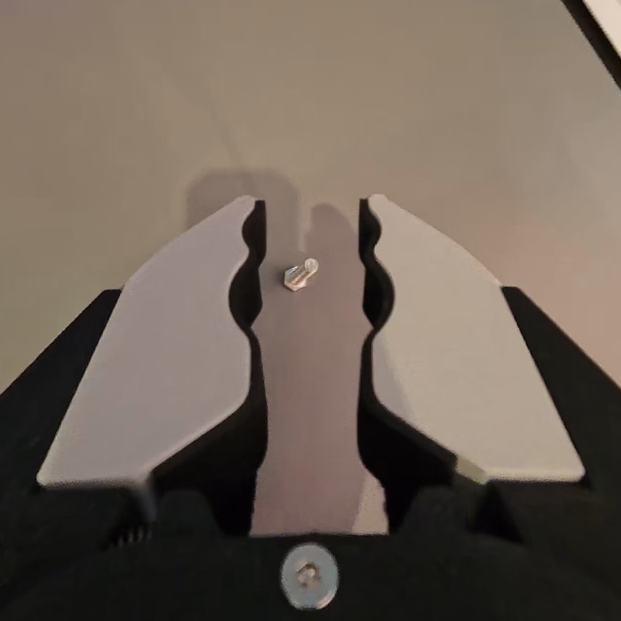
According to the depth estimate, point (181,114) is 21.7 cm from the camera.
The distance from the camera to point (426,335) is 8.6 cm.
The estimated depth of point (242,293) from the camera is 10.0 cm.
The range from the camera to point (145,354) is 8.3 cm.
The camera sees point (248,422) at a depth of 7.6 cm.
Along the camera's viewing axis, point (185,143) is 21.7 cm out.
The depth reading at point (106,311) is 9.1 cm.
